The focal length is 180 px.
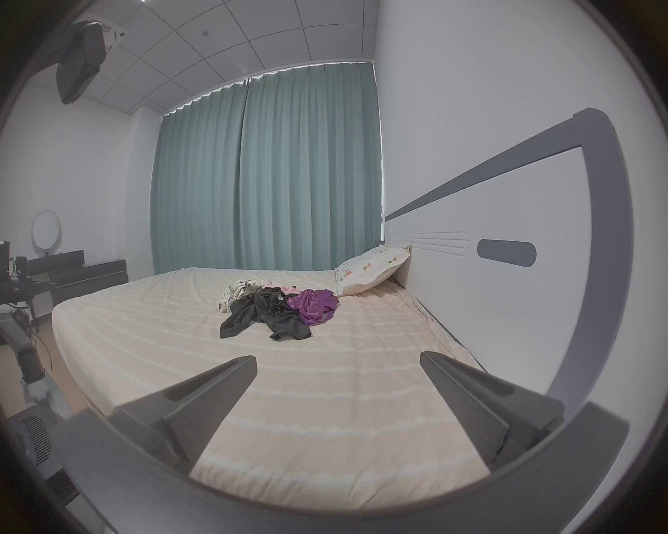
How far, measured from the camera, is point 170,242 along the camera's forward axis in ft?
6.638

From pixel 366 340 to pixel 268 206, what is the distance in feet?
5.889

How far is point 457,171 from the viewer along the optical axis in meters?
0.403

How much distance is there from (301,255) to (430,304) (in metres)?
1.510

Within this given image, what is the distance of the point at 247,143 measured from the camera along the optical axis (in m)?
1.728

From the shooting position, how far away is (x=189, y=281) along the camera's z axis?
3.643 feet

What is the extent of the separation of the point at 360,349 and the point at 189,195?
8.868 ft

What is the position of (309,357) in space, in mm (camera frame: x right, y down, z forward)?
(-59, 222, 413)

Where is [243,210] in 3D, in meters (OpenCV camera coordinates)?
(-1.017, -0.648, 1.866)

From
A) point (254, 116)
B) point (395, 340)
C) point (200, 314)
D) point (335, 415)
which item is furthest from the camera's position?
point (254, 116)

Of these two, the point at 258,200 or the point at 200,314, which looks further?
the point at 258,200

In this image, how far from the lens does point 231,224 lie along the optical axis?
188.6cm

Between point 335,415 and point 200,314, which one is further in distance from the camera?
point 200,314

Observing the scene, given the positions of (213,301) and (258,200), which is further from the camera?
(258,200)

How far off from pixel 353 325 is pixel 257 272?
1145mm

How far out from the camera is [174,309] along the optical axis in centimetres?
62.6

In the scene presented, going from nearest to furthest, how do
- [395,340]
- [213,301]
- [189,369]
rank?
[189,369] → [395,340] → [213,301]

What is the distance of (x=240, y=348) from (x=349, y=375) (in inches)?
11.84

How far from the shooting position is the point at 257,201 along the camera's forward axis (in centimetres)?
184.0

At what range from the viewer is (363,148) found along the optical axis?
1651mm

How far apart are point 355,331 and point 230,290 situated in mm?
513

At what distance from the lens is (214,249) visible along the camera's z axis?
197.5 centimetres

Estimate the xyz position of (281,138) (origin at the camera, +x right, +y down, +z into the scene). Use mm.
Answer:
(-572, -1429, 1701)
